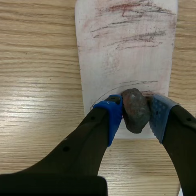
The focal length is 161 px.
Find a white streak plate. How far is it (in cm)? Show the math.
Pixel: (112, 61)
Endpoints: (78, 57), (171, 57)
Apparent span = 171 - 78 = 93 px
Physical span ≈ 5.7 cm
Depth = focal length × physical span / apparent span = 161 × 5.7 / 93 = 9.9 cm
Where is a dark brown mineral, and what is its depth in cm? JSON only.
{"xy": [135, 110], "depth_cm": 11.2}
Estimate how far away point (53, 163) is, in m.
0.07
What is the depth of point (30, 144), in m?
0.15
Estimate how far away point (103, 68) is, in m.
0.10
